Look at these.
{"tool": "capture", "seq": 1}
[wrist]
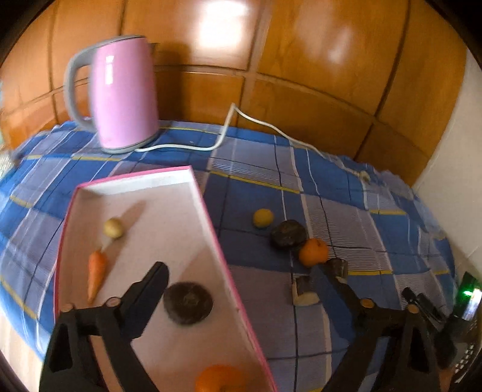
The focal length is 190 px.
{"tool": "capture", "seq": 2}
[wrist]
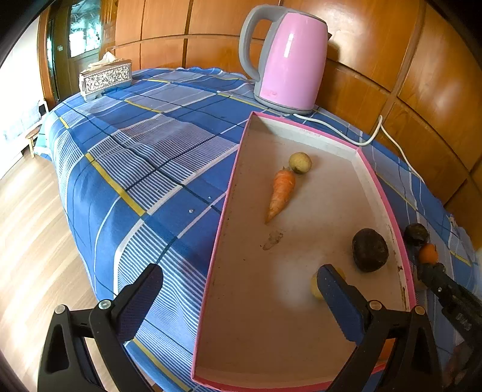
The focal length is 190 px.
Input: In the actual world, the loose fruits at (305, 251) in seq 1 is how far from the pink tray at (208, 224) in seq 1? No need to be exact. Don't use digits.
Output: twelve centimetres
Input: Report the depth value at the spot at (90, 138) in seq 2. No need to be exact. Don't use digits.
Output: twenty-one centimetres
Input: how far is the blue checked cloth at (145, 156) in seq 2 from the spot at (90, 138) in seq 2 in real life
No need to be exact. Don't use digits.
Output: fourteen centimetres
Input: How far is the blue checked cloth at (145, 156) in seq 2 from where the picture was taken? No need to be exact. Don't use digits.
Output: nineteen centimetres
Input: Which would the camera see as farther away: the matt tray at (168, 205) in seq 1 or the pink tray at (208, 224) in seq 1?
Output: the matt tray
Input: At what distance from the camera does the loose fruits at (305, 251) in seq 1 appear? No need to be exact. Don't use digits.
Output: twenty-one centimetres
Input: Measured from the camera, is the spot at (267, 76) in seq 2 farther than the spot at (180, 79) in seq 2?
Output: no
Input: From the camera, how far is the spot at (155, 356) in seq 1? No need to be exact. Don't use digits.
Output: twelve centimetres
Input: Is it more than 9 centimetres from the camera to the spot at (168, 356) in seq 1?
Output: yes
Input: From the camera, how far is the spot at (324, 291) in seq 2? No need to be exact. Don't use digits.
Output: ten centimetres
